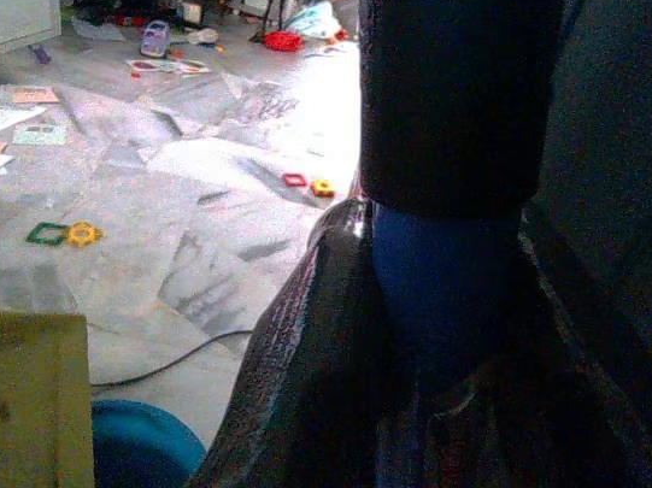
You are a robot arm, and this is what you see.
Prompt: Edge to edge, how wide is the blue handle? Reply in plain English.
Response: The blue handle measures 0.6 inches across.

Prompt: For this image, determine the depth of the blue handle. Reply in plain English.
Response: By my estimate, the blue handle is 2.5 inches from the camera.

